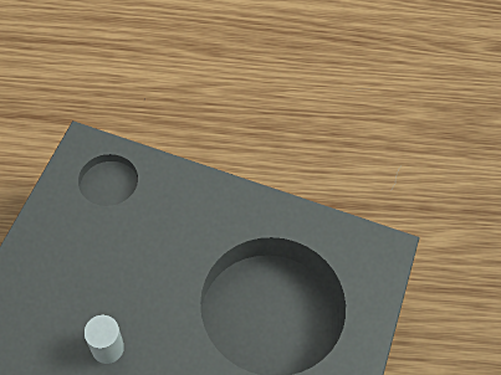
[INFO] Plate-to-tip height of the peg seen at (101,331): 1.7 cm
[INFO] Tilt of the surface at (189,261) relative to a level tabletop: 0 degrees
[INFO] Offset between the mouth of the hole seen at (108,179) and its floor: 0.5 cm
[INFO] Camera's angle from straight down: 29 degrees
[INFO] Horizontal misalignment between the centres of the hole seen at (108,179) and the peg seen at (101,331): 6.3 cm
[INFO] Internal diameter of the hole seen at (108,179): 2.2 cm
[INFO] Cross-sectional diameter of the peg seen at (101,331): 1.0 cm
